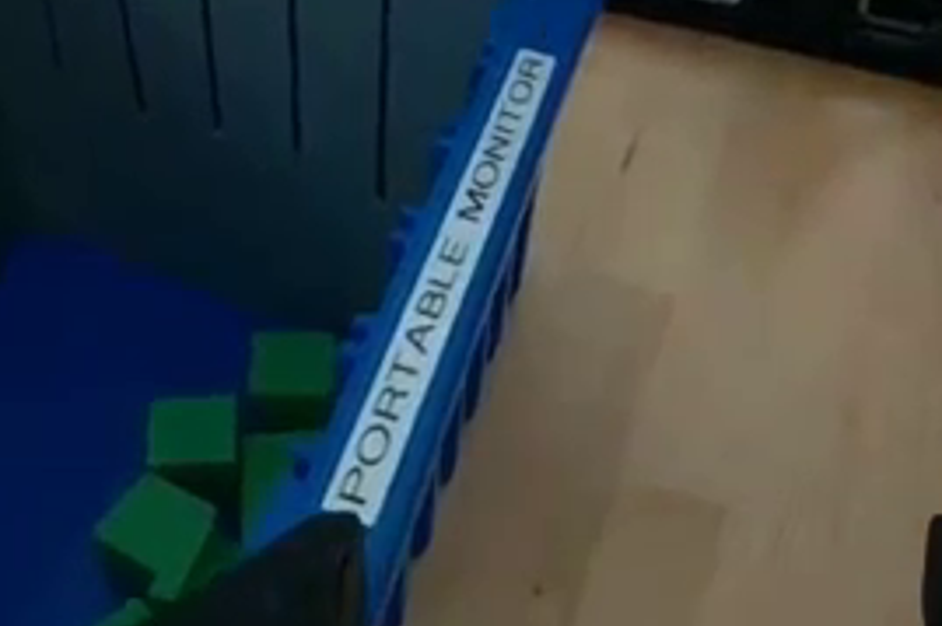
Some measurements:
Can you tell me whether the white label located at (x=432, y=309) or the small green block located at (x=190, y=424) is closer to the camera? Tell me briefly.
Looks like the white label.
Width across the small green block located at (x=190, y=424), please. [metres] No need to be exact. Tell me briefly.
Looks like 0.03 m.
